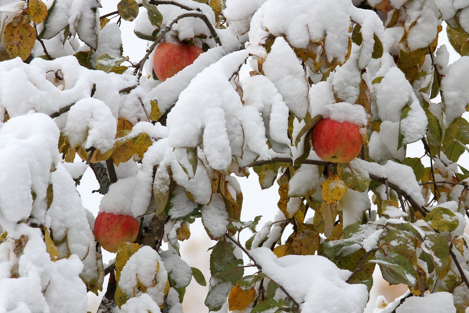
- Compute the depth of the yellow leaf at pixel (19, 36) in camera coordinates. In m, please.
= 1.063
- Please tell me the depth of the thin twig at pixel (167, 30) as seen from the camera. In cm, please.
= 110.2
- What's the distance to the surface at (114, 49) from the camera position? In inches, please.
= 48.0
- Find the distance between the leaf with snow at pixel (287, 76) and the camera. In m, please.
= 0.829
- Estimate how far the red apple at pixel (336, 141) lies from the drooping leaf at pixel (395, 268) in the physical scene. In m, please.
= 0.215
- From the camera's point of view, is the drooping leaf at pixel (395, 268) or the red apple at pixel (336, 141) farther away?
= red apple
